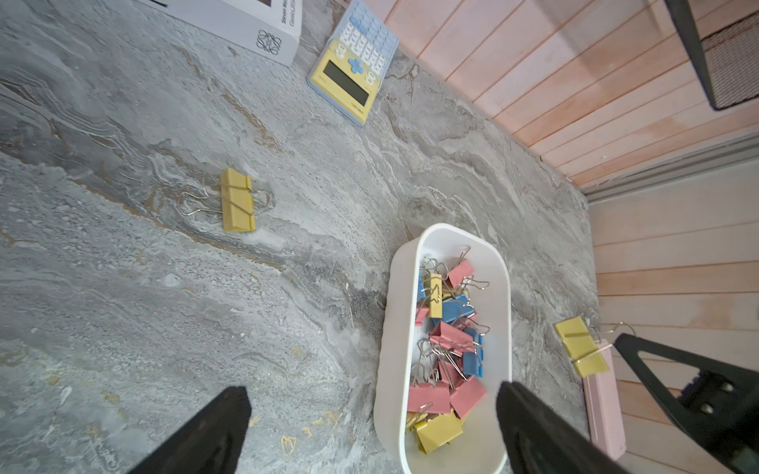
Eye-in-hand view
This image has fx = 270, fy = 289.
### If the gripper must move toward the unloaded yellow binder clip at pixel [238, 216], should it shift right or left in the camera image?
Left.

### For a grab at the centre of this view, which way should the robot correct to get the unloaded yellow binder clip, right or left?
Left.

